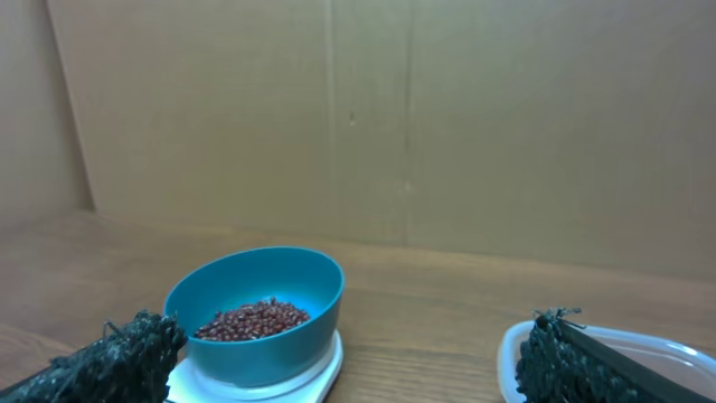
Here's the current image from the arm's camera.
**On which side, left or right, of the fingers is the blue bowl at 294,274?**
The blue bowl at 294,274? left.

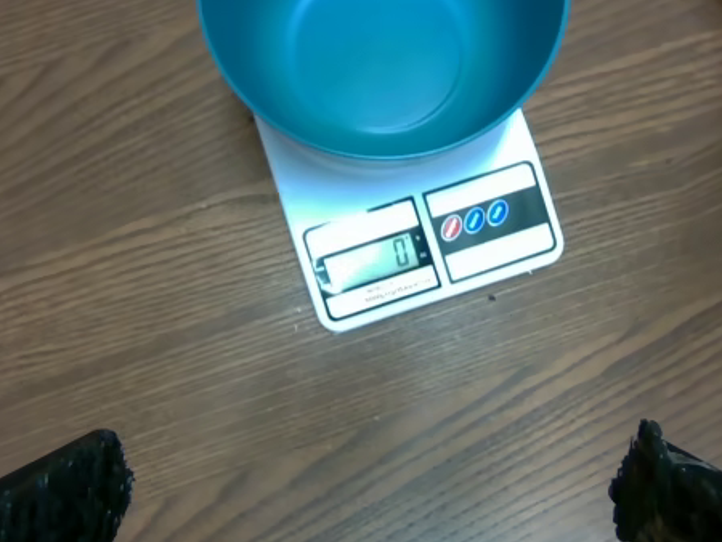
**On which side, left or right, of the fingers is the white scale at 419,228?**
The white scale at 419,228? right.

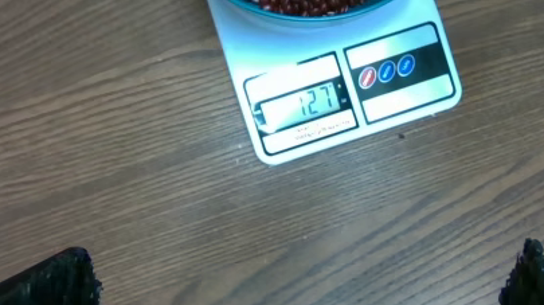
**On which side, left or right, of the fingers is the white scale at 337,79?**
The white scale at 337,79? right.

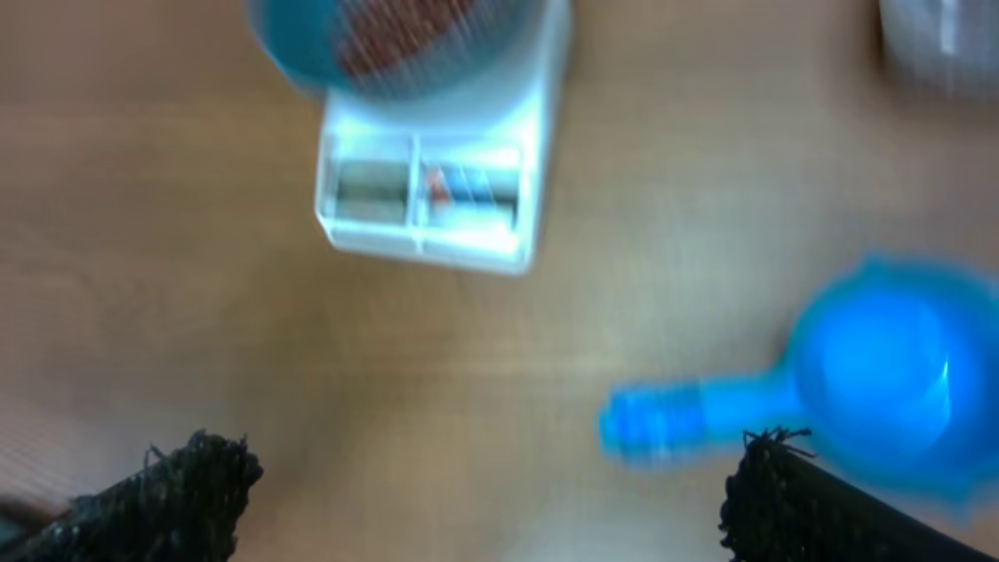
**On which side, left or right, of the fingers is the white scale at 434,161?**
The white scale at 434,161? left.

